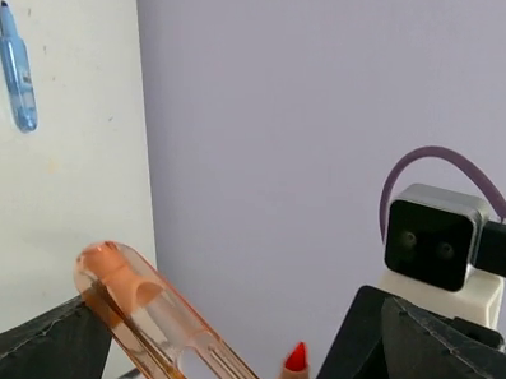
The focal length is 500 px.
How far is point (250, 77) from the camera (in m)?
0.792
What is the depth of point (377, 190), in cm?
76.1
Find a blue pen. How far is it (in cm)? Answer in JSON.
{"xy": [12, 44], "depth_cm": 44.3}
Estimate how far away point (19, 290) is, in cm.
44.4
